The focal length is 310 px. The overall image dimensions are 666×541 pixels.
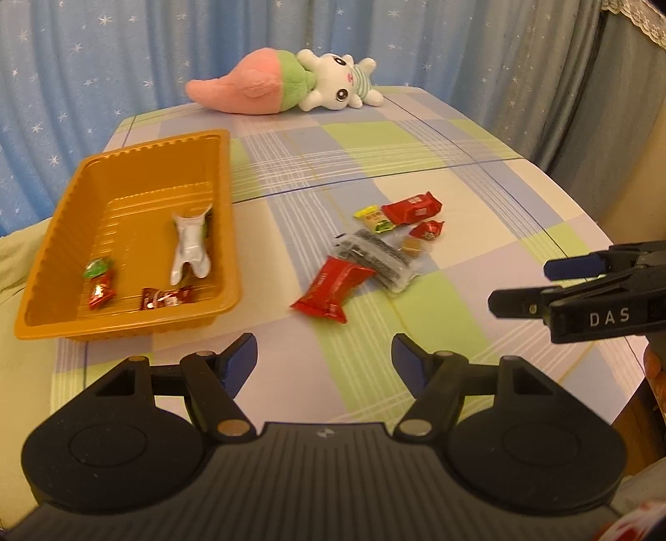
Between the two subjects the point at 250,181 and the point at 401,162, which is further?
the point at 401,162

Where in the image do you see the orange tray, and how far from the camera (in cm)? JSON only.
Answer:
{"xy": [125, 321], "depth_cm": 18.3}

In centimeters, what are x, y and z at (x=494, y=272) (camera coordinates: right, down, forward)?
(19.5, 1.0, 31.8)

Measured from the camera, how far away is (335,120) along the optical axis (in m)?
0.541

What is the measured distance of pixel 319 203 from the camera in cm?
37.5

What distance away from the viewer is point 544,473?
3.7cm

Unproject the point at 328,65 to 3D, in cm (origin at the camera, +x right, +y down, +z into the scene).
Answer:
(0.7, -37.8, 50.8)

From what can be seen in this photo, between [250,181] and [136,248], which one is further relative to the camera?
[250,181]

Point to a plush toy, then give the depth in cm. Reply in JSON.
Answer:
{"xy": [283, 85], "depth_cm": 47.6}

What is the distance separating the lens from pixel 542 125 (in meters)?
1.034

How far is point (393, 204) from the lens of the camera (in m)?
0.370

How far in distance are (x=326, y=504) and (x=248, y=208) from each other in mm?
352

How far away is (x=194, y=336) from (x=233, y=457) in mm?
222

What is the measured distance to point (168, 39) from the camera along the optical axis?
515 millimetres

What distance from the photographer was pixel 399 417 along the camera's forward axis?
21.4 centimetres

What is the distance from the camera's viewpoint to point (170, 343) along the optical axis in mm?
242

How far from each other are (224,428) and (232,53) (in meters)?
0.870

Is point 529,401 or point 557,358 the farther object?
point 557,358

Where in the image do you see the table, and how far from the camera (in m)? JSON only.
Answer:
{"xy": [479, 175], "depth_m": 0.455}

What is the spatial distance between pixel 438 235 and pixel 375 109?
39.4 cm
